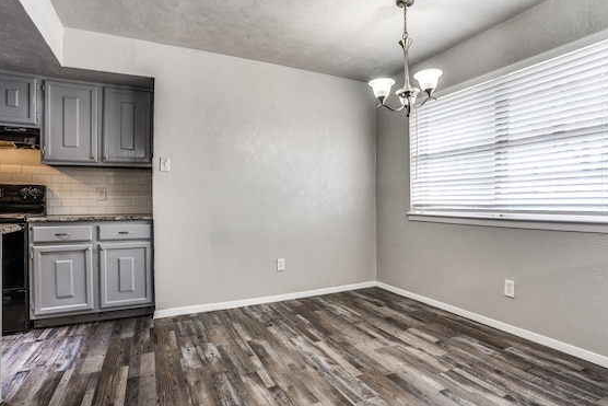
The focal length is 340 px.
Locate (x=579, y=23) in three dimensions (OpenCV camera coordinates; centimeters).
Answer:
(181, -118, 218)

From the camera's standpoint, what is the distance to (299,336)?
2600 millimetres

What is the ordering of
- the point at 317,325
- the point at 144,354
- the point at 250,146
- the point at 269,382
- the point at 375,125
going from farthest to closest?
1. the point at 375,125
2. the point at 250,146
3. the point at 317,325
4. the point at 144,354
5. the point at 269,382

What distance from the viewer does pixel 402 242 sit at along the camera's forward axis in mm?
3673

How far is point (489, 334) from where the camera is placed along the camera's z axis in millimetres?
2564

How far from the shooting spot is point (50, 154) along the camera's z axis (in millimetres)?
3031

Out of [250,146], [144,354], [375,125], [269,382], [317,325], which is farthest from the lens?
[375,125]

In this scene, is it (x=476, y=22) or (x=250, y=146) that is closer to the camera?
(x=476, y=22)

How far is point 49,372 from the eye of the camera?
2099mm

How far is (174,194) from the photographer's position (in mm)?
3158

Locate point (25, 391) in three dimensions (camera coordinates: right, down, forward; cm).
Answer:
(-152, 103, 190)

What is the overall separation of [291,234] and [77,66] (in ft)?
7.89

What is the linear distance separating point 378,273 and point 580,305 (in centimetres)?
211

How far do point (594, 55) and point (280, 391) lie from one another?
2799 mm

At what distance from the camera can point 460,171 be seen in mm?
3045

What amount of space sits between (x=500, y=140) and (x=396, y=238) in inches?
59.2

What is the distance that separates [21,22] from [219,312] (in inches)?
101

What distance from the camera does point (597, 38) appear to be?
2.07 m

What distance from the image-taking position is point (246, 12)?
256cm

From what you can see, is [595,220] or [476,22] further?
[476,22]

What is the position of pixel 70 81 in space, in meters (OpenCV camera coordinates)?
(-2.08, -1.08, 3.08)

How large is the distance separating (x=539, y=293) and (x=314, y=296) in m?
2.08

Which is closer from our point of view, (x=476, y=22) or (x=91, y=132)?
(x=476, y=22)
